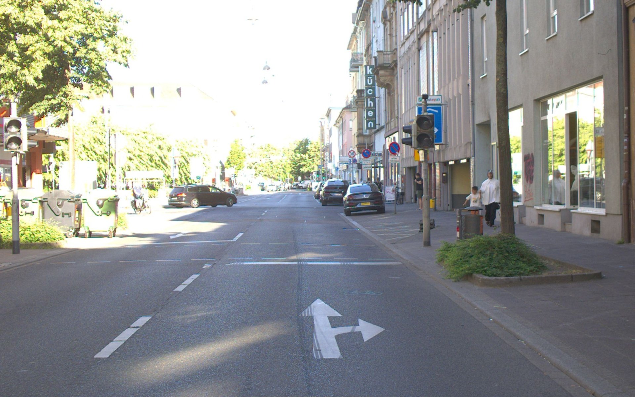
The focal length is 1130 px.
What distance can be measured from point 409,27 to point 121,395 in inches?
2396

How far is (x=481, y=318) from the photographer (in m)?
12.6

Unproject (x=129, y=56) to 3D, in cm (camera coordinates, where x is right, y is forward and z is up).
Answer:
(-632, 3851, 467)

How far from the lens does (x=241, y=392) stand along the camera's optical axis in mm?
8179

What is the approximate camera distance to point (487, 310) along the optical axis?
13.3 m

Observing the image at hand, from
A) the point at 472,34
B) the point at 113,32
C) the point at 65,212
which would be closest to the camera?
the point at 65,212

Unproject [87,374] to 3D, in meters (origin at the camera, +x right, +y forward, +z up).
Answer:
(-1.78, 8.86, -1.40)

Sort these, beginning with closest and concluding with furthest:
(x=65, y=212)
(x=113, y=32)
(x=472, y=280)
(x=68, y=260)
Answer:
(x=472, y=280), (x=68, y=260), (x=65, y=212), (x=113, y=32)

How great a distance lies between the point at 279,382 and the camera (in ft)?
27.9

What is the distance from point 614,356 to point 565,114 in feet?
61.4

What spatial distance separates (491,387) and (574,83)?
18488 millimetres

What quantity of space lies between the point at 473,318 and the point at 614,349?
113 inches

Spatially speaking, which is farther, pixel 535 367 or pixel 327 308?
pixel 327 308

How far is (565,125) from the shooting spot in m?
27.9

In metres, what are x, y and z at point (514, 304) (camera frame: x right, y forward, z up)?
(2.37, 13.53, -1.30)

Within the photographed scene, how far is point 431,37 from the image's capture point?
56253 mm

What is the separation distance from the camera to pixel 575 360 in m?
9.44

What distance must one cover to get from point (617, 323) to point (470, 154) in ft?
102

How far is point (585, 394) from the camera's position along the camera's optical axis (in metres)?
8.25

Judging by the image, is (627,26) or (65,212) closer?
(627,26)

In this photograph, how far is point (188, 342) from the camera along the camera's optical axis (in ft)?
35.0

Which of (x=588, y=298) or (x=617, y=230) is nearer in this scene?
(x=588, y=298)

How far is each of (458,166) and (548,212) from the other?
21.1 m
